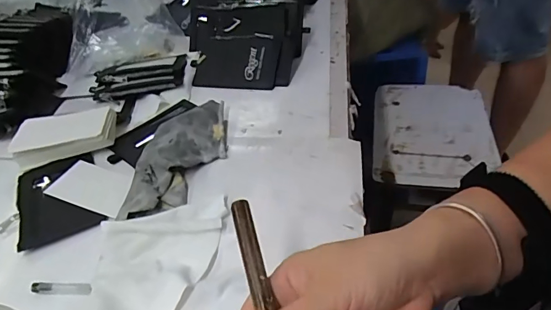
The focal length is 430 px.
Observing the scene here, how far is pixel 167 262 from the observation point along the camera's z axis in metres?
0.343

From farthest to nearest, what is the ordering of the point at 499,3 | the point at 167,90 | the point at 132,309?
the point at 499,3
the point at 167,90
the point at 132,309

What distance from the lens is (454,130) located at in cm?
89.0

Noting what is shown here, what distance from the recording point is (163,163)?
15.90 inches

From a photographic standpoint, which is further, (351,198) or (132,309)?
(351,198)

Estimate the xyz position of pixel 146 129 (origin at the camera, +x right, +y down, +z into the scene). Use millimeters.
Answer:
(-147, -29, 482)

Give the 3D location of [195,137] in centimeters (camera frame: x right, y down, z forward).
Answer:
(-8.3, -1.9, 44.0)

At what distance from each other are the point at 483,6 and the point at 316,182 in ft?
2.798

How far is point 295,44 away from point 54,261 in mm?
381

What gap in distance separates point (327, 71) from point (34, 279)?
395 mm

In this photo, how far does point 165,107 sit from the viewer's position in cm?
51.8

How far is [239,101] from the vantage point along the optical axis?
0.504 m

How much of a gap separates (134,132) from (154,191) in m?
0.121

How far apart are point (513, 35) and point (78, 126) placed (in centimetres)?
99.8

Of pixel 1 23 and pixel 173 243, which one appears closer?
pixel 173 243

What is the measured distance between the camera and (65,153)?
1.465ft

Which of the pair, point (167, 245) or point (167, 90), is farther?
point (167, 90)

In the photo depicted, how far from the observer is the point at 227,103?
1.622 ft

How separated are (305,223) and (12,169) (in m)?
0.316

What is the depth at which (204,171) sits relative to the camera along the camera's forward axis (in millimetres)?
420

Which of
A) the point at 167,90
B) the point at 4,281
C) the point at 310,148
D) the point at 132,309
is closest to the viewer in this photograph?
the point at 132,309

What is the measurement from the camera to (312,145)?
437 millimetres

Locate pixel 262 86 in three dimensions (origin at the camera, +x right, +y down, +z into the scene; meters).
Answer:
(-0.016, -0.085, 0.532)
